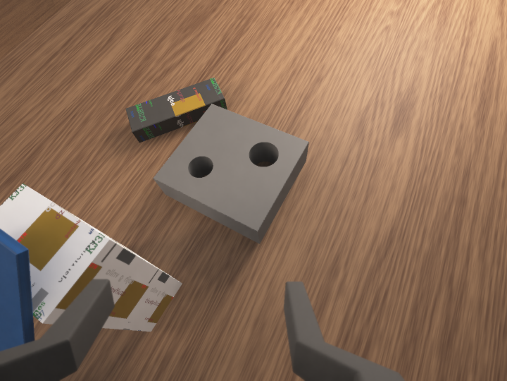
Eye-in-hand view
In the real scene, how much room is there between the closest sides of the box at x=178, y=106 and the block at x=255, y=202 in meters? 0.017
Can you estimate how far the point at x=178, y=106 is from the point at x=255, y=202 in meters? 0.178
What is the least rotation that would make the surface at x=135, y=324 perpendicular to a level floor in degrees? 0
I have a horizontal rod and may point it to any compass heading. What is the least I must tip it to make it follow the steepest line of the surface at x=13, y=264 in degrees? 49
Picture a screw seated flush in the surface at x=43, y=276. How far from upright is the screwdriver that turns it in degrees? 0
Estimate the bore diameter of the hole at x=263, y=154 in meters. 0.032
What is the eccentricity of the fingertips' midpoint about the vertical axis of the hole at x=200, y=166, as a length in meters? 0.158
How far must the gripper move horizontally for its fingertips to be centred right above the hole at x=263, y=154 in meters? 0.164
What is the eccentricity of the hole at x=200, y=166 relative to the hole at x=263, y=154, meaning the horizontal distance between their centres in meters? 0.069
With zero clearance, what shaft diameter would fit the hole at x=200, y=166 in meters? 0.027
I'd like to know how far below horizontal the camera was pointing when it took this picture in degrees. 63
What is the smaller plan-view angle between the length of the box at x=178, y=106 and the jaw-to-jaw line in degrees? 23
